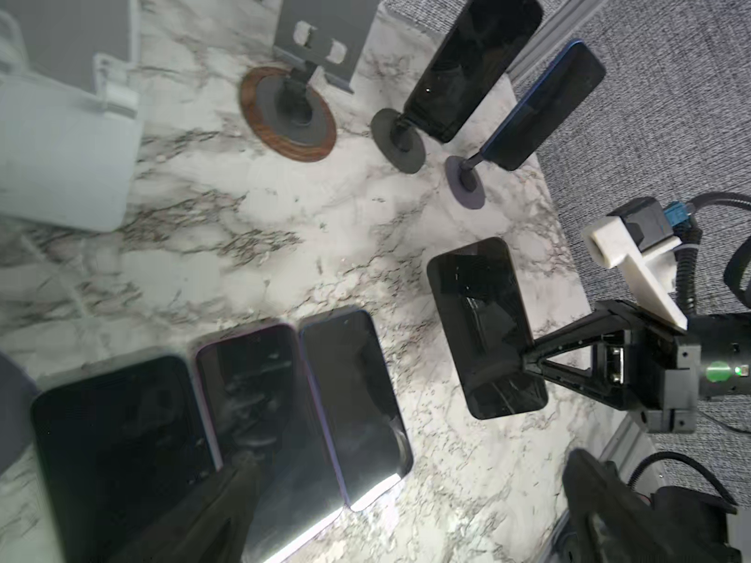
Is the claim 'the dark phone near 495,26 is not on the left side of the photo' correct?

Yes.

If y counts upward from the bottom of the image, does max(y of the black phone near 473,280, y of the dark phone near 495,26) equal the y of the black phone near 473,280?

No.

